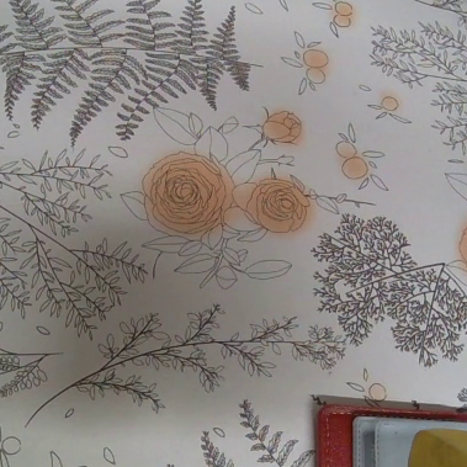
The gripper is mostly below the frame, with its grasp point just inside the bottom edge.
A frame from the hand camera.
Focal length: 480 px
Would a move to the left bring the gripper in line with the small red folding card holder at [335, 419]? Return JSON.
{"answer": false}
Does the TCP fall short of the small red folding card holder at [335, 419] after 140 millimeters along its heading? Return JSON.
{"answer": false}
